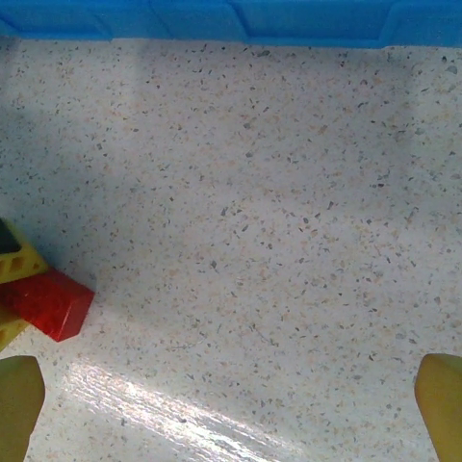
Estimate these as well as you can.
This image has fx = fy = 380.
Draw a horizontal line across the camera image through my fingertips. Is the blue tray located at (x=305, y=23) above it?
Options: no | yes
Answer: yes
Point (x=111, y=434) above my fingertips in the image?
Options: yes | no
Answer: no
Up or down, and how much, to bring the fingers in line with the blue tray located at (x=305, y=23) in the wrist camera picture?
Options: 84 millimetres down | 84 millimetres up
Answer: 84 millimetres up
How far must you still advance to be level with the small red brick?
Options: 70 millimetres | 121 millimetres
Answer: 121 millimetres
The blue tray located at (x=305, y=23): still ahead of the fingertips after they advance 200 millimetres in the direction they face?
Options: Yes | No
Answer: No
